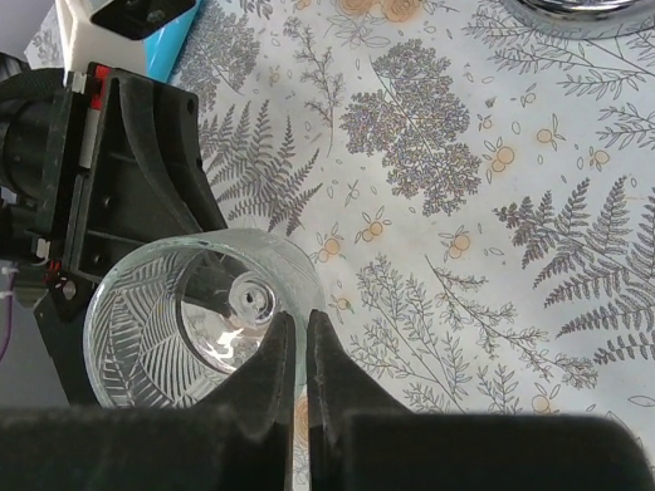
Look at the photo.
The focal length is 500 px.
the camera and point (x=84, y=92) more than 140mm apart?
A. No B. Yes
B
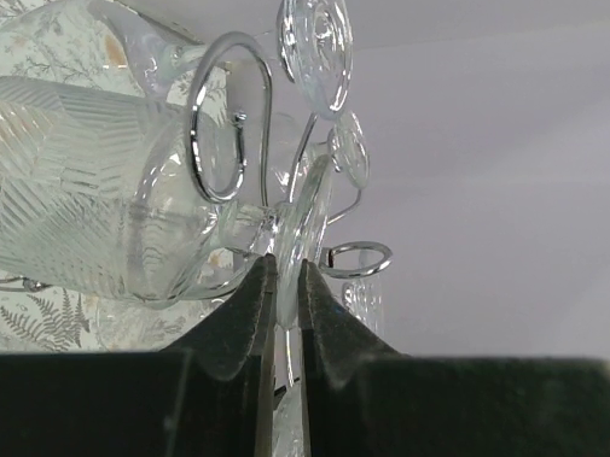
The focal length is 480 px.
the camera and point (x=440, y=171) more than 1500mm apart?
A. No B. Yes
A
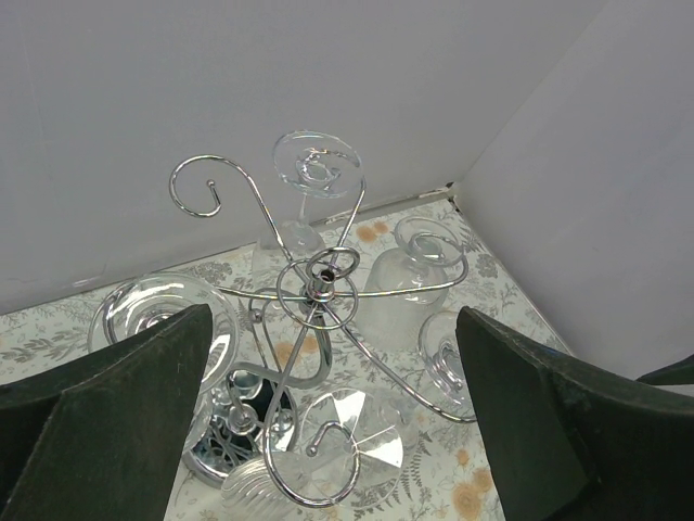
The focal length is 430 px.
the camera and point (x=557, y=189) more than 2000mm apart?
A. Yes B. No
B
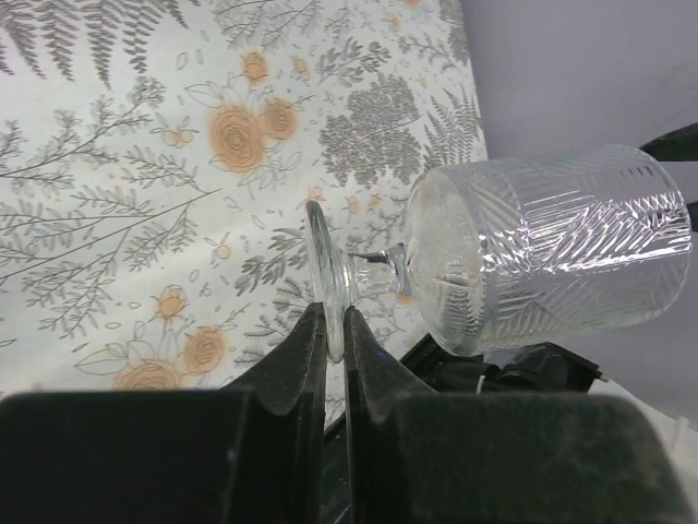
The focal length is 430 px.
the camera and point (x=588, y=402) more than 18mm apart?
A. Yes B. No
A
